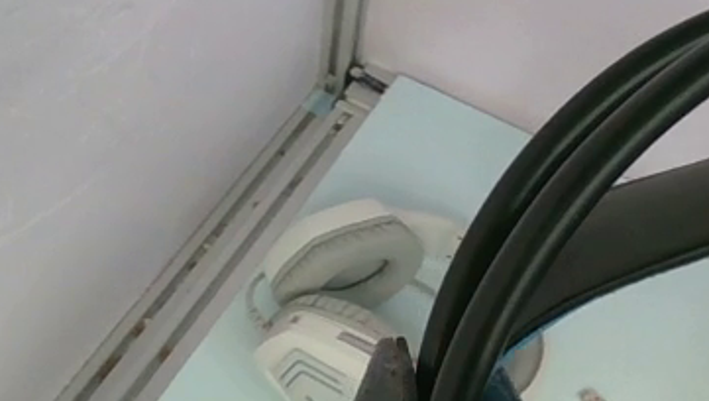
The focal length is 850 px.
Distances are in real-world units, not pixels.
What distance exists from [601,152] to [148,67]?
0.490 meters

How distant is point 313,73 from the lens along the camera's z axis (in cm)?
82.9

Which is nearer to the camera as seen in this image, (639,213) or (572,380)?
(639,213)

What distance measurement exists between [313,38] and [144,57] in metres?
0.264

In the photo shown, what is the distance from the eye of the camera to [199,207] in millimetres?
729

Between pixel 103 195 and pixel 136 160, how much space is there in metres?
0.037

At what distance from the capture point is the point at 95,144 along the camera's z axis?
54.4 cm

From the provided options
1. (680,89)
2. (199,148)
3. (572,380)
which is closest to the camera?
(680,89)

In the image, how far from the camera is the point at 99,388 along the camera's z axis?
0.640 m

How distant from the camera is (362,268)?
2.036 feet

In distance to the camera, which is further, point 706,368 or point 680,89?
point 706,368

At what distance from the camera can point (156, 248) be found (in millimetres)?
684

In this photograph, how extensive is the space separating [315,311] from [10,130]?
20.4cm

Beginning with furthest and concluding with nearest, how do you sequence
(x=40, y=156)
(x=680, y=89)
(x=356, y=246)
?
(x=356, y=246) → (x=40, y=156) → (x=680, y=89)

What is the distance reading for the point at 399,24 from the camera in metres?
0.791

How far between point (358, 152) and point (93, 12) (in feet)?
1.025

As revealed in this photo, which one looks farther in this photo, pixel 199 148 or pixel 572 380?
pixel 199 148

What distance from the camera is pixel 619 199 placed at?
11.5 cm

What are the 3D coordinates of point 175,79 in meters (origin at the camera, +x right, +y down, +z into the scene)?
(-0.119, -0.081, 0.599)

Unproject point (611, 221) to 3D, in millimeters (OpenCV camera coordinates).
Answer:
(35, 3, 113)

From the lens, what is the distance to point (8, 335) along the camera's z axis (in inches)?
21.50

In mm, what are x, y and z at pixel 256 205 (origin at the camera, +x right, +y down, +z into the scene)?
(-82, 5, 748)
